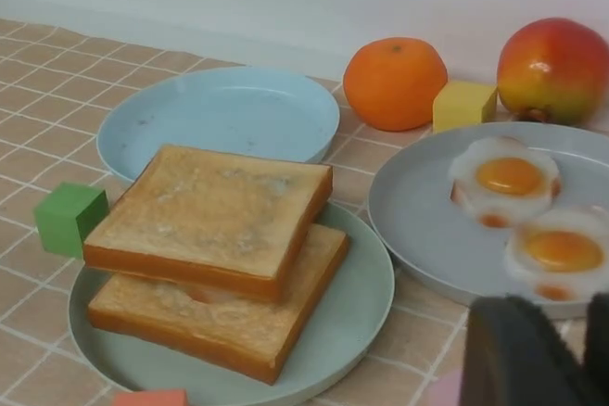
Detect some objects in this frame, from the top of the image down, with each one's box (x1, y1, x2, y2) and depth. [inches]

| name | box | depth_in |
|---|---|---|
| orange fruit | [343, 37, 448, 132] | 24.1 |
| light blue plate | [96, 67, 339, 184] | 26.3 |
| yellow block | [433, 81, 497, 133] | 23.5 |
| fried egg | [449, 136, 561, 228] | 21.7 |
| toast bread slice | [83, 145, 333, 301] | 18.7 |
| green block | [34, 183, 108, 259] | 21.2 |
| toast bread slice | [87, 224, 349, 385] | 17.6 |

